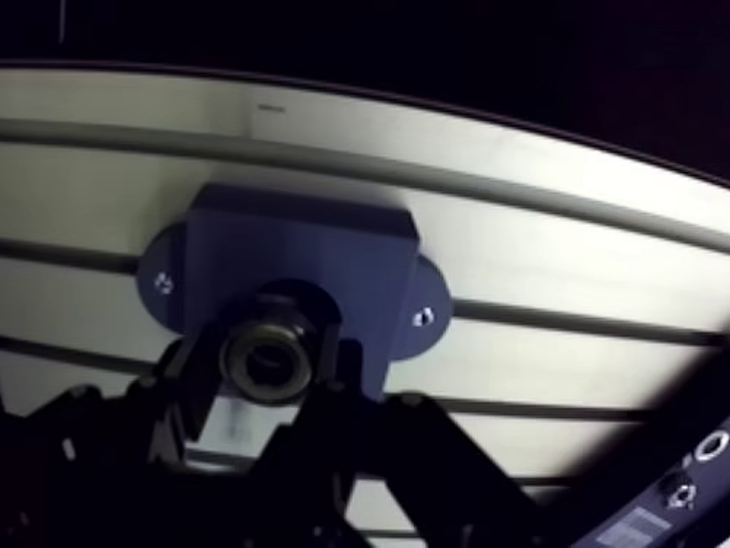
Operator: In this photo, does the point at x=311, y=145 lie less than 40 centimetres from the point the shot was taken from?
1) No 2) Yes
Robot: 2)
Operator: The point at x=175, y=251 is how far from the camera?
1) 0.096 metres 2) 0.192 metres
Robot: 2)
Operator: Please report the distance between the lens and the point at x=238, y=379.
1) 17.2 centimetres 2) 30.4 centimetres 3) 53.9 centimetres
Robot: 1)
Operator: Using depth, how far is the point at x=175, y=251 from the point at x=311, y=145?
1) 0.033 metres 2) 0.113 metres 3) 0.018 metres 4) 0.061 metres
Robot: 4)
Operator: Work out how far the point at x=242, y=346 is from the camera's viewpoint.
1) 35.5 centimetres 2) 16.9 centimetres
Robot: 2)
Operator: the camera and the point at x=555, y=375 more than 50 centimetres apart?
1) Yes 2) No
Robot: 2)
